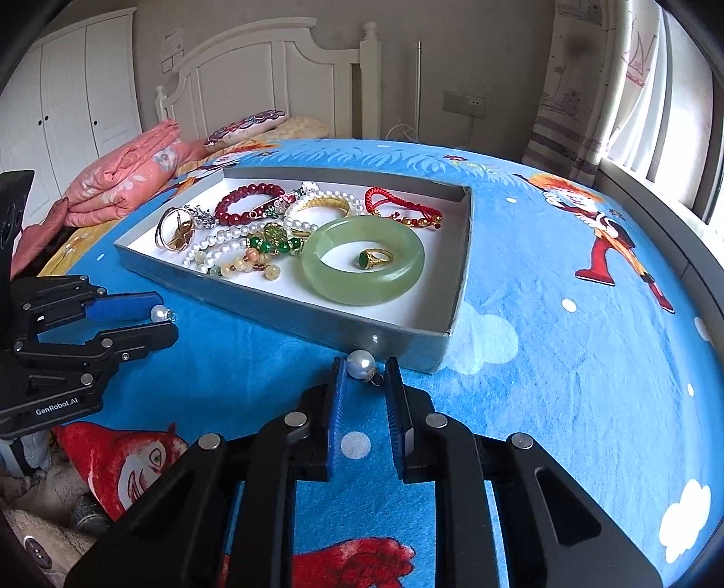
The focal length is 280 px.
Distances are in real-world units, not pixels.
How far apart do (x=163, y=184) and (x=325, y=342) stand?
1266mm

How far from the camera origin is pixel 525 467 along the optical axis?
0.054m

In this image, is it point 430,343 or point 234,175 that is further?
point 234,175

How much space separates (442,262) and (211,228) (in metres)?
0.208

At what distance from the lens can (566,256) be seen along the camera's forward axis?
20.2 centimetres

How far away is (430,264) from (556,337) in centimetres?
9.8

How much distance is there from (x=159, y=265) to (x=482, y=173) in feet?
1.300

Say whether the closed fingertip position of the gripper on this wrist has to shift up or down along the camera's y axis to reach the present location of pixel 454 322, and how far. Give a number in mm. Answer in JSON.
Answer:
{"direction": "up", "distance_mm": 27}

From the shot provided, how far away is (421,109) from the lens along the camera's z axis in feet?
3.084

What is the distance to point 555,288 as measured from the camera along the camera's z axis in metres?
0.173

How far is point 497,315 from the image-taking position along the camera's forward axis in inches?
6.15

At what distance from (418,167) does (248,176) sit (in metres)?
0.224

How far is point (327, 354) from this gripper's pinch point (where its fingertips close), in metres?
0.024

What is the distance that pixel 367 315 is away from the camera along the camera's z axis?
0.513 ft

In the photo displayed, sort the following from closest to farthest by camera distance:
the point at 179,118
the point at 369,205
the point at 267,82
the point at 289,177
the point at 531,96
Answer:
the point at 369,205
the point at 289,177
the point at 531,96
the point at 267,82
the point at 179,118

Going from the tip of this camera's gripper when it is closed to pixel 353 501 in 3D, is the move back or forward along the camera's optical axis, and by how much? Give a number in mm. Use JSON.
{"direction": "back", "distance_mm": 39}

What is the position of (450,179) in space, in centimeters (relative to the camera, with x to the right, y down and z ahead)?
(10.9, -15.1, 31.6)

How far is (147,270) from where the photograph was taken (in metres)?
0.176

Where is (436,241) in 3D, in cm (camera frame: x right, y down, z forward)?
(5.6, -4.5, 20.7)

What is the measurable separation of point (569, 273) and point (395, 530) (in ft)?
0.722

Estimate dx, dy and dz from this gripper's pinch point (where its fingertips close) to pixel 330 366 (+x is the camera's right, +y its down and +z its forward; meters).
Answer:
(-0.018, -0.003, 0.007)

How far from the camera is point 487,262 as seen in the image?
19.4 cm

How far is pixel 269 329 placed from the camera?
0.153 m

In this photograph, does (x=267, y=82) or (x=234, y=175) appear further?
(x=267, y=82)

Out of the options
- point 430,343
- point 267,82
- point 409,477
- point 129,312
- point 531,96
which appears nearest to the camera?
point 409,477

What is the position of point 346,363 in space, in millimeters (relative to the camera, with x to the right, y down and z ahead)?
(-8, 29, 124)
